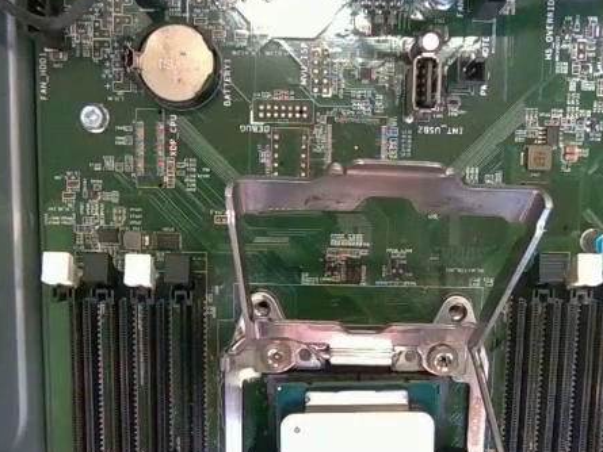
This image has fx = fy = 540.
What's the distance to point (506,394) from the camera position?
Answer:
15.0 centimetres
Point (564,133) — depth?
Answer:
14.9 centimetres
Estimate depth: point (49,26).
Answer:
13.7 centimetres
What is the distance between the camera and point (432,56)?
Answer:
13.6 centimetres
